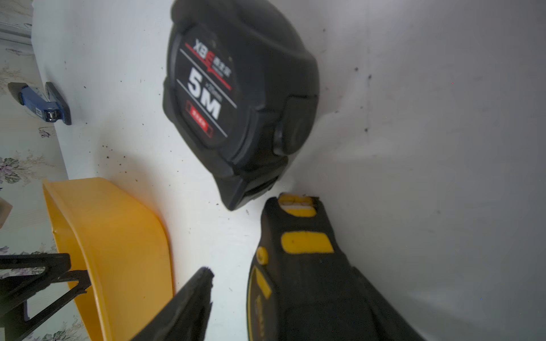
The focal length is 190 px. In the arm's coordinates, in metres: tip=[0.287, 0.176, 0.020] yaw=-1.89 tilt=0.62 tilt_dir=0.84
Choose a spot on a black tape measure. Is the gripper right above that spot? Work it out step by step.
Black tape measure: pixel (241, 91)
Spot straight below the gripper: (275, 278)
Error right in the picture ~ 0.002 m
Error up in the picture ~ 0.079 m
Picture right, in the arm's axes = (cos(yaw), sin(yaw)) = (cos(-1.89), sin(-1.89)) = (-0.314, -0.949)
Picture up, in the arm's axes = (-sin(yaw), cos(yaw)) = (0.949, -0.314)
Move = error right * picture right + error up * picture up = 0.002 * (-0.314, -0.949) + 0.079 * (0.949, -0.314) = (0.074, -0.027) m
New position = tip + move = (0.287, 0.176) + (0.074, -0.027) = (0.361, 0.149) m
Distance to move = sqrt(0.074**2 + (-0.027)**2) = 0.079 m
Lined up (within 0.02 m)? 0.079 >= 0.02, so no
